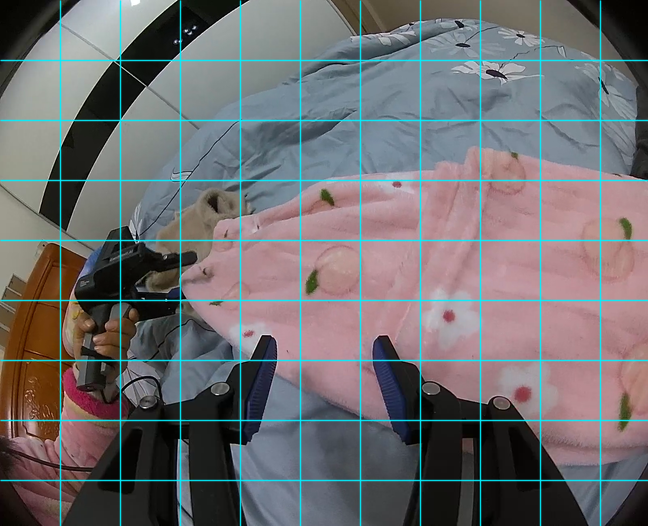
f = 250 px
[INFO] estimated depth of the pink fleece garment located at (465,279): 119 mm
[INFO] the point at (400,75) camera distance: 427 mm
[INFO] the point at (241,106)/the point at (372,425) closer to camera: The point at (372,425)
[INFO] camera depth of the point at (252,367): 94 mm
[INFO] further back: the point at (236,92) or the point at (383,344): The point at (236,92)
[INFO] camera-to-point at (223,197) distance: 449 mm
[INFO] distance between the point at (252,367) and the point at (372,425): 101 mm
